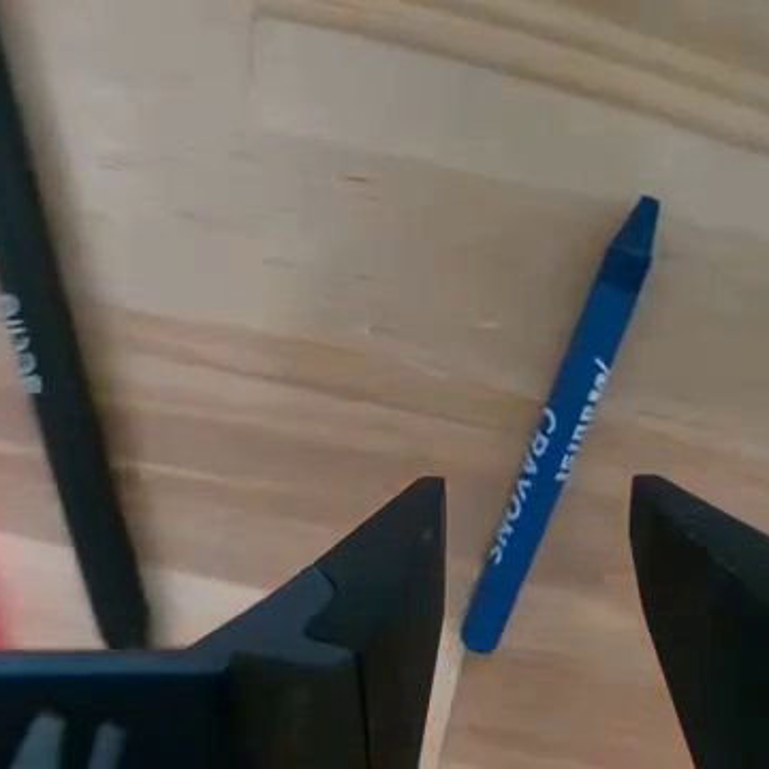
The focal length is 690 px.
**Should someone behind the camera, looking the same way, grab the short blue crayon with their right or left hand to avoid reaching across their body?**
right

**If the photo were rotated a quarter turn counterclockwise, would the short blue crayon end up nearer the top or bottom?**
top

